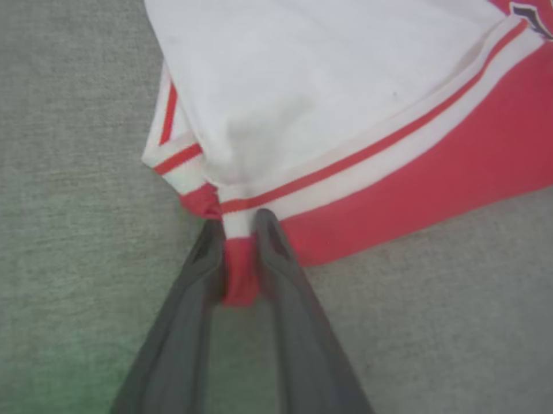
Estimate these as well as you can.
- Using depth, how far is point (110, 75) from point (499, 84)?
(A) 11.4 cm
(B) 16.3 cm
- (B) 16.3 cm
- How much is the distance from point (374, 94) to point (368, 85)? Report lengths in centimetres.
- 0.4 cm
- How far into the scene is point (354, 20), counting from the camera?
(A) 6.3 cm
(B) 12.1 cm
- (B) 12.1 cm
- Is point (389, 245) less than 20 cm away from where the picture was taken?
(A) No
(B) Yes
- (B) Yes
